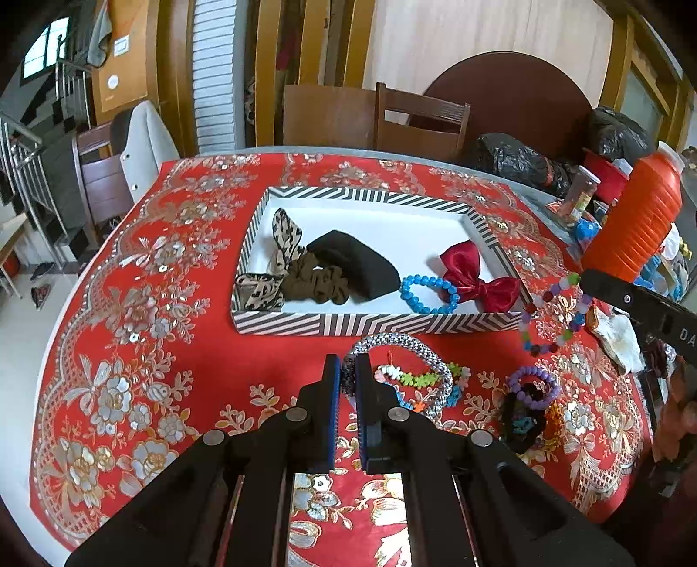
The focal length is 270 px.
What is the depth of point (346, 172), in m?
0.499
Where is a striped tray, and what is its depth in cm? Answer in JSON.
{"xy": [301, 317], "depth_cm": 22.1}
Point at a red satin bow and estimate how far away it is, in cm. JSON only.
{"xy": [497, 296], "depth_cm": 29.1}
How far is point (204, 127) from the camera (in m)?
0.869
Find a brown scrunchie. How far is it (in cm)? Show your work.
Pixel: (323, 284)
Opposite edges: (287, 274), (347, 281)
Span in the image = √((347 − 287)² + (281 − 274)²) = 60 px
True span ≈ 6.1 cm
Depth = focal length × true span ÷ span in the image = 270 × 6.1 ÷ 60 = 27.4 cm
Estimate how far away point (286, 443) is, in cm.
6.8
